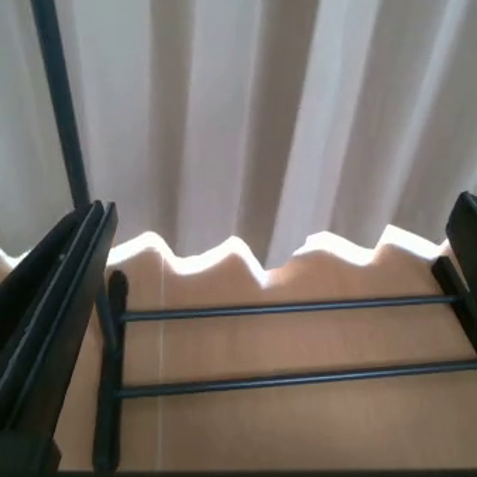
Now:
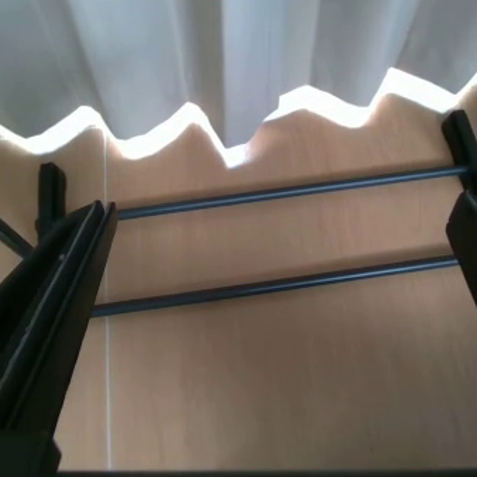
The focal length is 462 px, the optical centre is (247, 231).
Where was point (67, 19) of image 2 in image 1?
[172, 159]
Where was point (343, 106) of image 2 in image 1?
[354, 248]
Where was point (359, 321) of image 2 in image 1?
[382, 413]
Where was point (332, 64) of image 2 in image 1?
[348, 215]
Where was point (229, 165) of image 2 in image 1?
[263, 286]
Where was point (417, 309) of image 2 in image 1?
[430, 406]
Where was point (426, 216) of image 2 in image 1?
[428, 333]
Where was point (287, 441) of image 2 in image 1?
out of view
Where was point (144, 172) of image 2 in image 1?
[194, 285]
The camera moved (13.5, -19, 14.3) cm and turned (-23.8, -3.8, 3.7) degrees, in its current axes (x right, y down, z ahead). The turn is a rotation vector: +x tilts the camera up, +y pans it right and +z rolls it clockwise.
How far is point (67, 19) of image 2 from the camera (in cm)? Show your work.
Match in image 1: (172, 159)
Lens distortion: small
With the camera's turn undone = (172, 159) rotated by (23.8, 3.8, -3.7) degrees = (181, -58)
Parallax in x = 181 - 67 = 114 px
Pixels from centre = 181 - 247 = -66 px
Depth = (focal length × move right - pixels from centre × move ahead) / parallax = (462 × 13.5 - (-66) × 14.3) / 114 = (6237 - (-943.8)) / 114 = 7180.8 / 114 = 63.0 cm
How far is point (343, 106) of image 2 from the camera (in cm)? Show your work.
Match in image 1: (354, 248)
Lens distortion: small
With the camera's turn undone = (354, 248) rotated by (23.8, 3.8, -3.7) degrees = (392, 37)
Parallax in y = 37 - 106 = -69 px
Pixels from centre = 37 - 231 = -194 px
Depth = (focal length × move down - pixels from centre × move ahead) / parallax = (462 × (-19) - (-194) × 14.3) / (-69) = (-8778 - (-2774.2)) / (-69) = -6003.8 / (-69) = 87.0 cm
